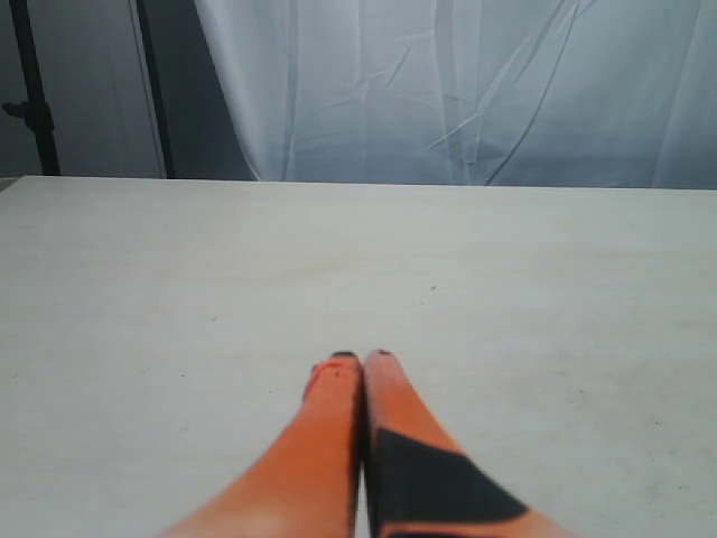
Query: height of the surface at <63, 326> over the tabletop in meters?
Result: about 0.000m
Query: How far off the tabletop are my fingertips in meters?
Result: about 0.186m
